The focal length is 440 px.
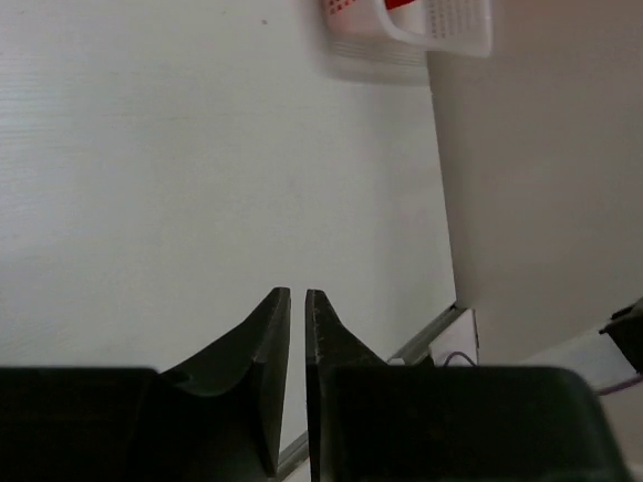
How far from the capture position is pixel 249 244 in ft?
1.502

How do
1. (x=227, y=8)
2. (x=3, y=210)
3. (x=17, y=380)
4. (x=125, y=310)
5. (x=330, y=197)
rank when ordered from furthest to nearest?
(x=330, y=197) > (x=227, y=8) > (x=125, y=310) > (x=3, y=210) > (x=17, y=380)

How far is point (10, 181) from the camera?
296 mm

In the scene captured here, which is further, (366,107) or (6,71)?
(366,107)

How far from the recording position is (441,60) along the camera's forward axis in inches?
30.57

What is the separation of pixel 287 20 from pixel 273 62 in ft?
0.190

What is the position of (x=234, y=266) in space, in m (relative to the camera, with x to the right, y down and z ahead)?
(-0.090, 0.027, 0.444)

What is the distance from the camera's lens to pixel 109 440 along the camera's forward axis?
30 millimetres

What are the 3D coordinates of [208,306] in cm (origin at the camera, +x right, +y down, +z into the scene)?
(-11.0, 6.4, 42.0)

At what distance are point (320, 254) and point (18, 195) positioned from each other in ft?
1.075

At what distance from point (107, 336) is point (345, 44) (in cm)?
46.0

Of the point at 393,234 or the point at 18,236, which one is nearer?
the point at 18,236

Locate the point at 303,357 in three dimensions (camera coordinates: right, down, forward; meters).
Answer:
(-0.004, 0.023, 0.086)

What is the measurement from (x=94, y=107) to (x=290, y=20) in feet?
0.867

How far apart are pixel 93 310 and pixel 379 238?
409 mm

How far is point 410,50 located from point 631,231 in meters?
0.447

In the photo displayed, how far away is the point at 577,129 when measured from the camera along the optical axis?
687 millimetres

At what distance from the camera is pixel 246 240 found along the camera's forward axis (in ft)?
1.493

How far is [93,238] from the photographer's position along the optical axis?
1.109 ft

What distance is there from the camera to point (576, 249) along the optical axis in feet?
2.375

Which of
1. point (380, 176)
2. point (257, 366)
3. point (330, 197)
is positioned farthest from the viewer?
point (380, 176)

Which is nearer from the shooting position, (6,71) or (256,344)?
(256,344)

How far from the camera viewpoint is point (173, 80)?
38.9 cm
